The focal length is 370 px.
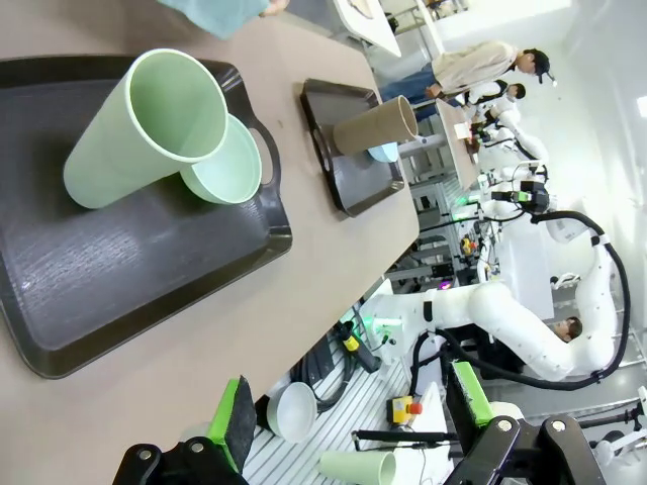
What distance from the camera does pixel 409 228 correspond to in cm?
104.8

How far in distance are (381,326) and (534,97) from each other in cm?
404.6

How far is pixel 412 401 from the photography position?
3.566ft

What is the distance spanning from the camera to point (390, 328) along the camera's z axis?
1.011 meters

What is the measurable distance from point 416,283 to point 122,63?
3.360 meters

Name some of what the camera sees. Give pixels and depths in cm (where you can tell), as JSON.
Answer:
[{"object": "teal cloth", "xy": [217, 15]}, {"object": "pale green tumbler", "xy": [142, 127]}, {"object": "mint green bowl", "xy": [228, 167], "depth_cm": 43.5}, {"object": "brown table", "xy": [304, 294], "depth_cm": 57.8}, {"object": "brown tumbler", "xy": [371, 127], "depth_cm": 67.8}, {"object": "light blue bowl", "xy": [384, 153]}]

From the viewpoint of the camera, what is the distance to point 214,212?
1.452 feet

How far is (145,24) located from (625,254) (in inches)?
197.41

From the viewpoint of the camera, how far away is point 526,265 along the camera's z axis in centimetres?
229.1

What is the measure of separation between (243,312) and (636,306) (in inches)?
197.94

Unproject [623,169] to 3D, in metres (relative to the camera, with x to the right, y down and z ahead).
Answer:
(3.358, -0.885, 3.054)

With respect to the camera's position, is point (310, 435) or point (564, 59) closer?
point (310, 435)

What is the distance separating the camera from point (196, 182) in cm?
36.3

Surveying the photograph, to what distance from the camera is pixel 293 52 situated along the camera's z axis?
2.225ft

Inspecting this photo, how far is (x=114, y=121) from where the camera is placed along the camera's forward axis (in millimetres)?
196

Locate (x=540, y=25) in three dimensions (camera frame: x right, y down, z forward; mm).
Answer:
(2438, -2498, 3057)

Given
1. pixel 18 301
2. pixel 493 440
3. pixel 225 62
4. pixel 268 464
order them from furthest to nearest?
pixel 268 464
pixel 225 62
pixel 18 301
pixel 493 440

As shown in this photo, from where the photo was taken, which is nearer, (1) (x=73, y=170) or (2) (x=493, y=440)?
(2) (x=493, y=440)
